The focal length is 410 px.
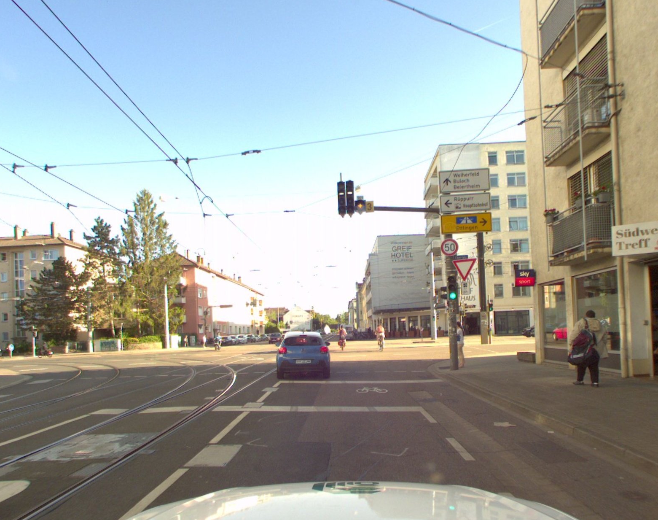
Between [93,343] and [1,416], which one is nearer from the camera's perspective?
[1,416]

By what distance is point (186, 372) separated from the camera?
16036 mm

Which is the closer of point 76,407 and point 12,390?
point 76,407

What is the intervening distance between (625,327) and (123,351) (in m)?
52.3

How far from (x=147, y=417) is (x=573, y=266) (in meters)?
11.2

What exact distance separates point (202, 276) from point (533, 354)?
194 feet

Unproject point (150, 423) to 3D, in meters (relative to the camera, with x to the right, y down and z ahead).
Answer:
(-3.01, 2.73, 6.64)

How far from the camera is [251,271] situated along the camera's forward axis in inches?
2398

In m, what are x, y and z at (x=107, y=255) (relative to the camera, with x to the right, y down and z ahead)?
(-28.34, -0.21, 53.96)

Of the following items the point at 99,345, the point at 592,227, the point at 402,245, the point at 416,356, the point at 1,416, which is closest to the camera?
the point at 1,416

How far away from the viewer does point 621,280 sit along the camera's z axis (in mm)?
9130

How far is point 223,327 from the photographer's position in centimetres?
7433

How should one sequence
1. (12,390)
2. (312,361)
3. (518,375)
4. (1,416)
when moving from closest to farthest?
(1,416) < (518,375) < (312,361) < (12,390)

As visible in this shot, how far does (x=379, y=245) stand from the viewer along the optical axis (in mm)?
65545

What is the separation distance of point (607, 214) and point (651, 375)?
372cm

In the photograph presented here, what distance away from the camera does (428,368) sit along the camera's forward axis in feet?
49.1

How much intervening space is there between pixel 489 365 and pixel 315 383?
654 centimetres

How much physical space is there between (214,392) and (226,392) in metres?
0.36

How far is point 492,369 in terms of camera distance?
1234cm

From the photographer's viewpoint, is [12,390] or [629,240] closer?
[629,240]

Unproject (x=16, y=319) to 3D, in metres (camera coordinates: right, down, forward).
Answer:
(-43.20, 8.42, 57.21)

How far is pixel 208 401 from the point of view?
8772 millimetres

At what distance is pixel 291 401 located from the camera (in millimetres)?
8655
